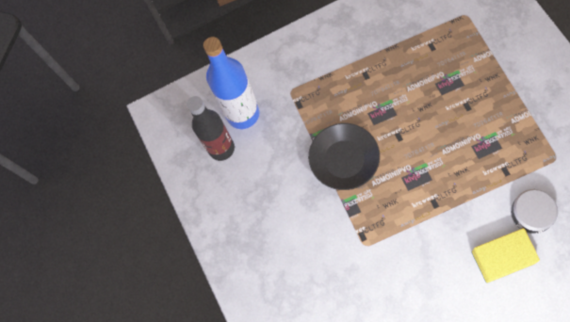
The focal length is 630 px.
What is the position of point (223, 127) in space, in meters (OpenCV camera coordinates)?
(-0.123, -0.067, 1.273)

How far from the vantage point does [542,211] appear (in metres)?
1.220

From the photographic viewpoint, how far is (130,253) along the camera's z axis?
217.7 cm

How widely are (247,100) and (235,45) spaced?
45.83 inches

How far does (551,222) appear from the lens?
3.973 feet

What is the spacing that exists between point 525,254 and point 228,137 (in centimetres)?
63.2

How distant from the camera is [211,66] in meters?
1.188

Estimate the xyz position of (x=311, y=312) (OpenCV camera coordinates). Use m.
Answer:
(0.052, 0.297, 1.244)

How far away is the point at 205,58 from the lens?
94.52 inches

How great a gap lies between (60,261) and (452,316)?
1.473 meters

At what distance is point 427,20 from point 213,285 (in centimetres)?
75.6

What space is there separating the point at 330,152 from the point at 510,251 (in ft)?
1.357

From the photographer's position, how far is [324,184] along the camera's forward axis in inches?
51.35

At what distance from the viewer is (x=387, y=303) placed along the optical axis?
1.231m

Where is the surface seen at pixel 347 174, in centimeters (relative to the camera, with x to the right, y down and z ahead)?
(13.1, 2.9, 132.5)

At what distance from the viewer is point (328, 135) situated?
1348mm

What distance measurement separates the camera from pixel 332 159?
1340mm
